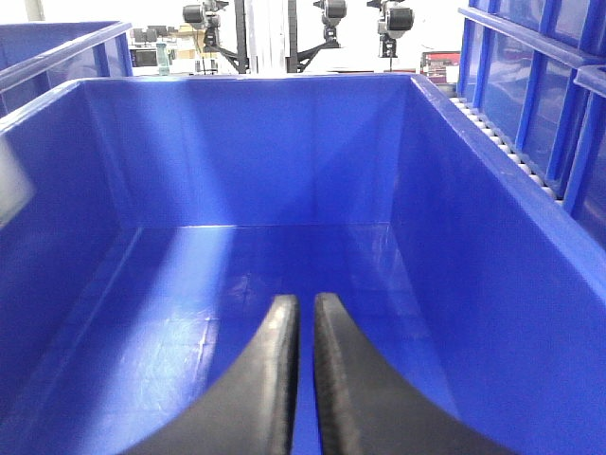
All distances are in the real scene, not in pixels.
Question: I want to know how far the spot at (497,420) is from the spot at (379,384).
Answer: 22 cm

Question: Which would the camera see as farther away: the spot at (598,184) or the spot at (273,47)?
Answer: the spot at (273,47)

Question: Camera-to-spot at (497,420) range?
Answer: 26 cm

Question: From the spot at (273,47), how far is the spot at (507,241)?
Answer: 184 cm

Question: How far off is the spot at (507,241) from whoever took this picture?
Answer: 25 cm

